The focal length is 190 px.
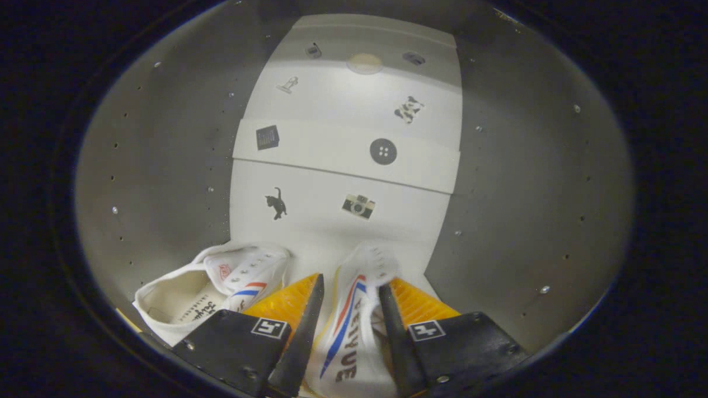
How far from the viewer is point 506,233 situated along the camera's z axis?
0.432 feet

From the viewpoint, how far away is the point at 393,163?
0.258 m

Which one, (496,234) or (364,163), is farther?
(364,163)

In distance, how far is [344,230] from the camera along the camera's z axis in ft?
0.887

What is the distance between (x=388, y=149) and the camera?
10.06 inches

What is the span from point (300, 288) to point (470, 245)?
0.619ft

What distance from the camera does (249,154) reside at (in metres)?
0.256

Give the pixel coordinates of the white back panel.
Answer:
(346, 181)

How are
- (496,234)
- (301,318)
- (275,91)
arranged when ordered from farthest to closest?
(275,91)
(496,234)
(301,318)

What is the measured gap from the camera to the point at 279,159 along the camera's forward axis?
0.258 metres

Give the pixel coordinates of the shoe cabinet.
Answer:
(164, 163)

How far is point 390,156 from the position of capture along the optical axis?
256 millimetres

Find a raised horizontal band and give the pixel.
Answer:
[346, 155]

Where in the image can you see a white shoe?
(355, 333)

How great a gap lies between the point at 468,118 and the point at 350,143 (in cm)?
19.1

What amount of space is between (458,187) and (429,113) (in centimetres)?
13.7

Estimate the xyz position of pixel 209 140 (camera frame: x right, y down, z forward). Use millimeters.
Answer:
(-194, -92, 186)

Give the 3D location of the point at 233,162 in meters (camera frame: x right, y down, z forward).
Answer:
(-0.195, -0.068, 0.256)

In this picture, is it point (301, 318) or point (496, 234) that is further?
point (496, 234)

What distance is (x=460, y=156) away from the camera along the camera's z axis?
249 millimetres

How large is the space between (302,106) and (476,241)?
0.314 m
